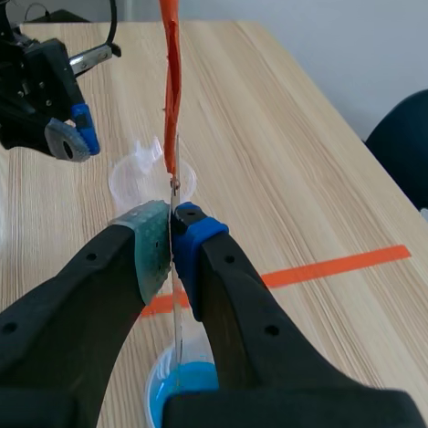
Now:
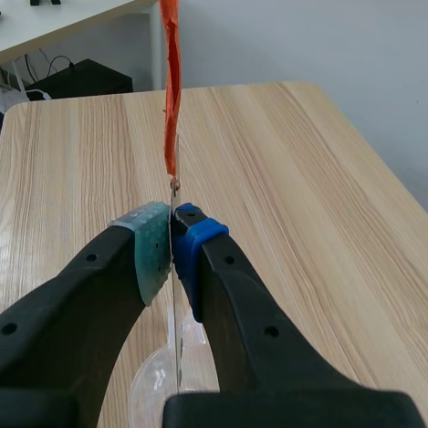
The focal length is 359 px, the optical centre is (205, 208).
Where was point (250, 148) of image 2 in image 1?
[207, 68]
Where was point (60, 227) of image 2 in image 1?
hidden
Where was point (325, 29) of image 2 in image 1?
out of view
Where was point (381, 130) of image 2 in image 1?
[327, 78]
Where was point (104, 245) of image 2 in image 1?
on the gripper
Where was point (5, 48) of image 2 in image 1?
out of view
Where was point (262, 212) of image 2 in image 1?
[214, 111]
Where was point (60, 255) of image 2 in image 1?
hidden
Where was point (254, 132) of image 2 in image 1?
[211, 58]
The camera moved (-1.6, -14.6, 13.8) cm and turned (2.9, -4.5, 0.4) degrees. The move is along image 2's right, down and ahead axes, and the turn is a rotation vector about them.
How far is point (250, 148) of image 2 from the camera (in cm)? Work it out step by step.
Match in image 1: (207, 68)
Lens distortion: small
Without the rotation = (207, 68) rotated by (-2.9, 4.5, -0.4) degrees = (234, 88)
Shift in y = 88 - 148 = -60 px
Pixels from centre = 88 - 208 = -120 px
Depth = (focal length * move down - pixels from centre * move ahead) / shift = (359 * (-14.6) - (-120) * 13.8) / (-60) = (-5241.4 - (-1656)) / (-60) = -3585.4 / (-60) = 59.8 cm
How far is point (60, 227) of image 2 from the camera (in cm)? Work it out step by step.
Match in image 1: hidden, so can't triangulate
Estimated depth: about 46.4 cm
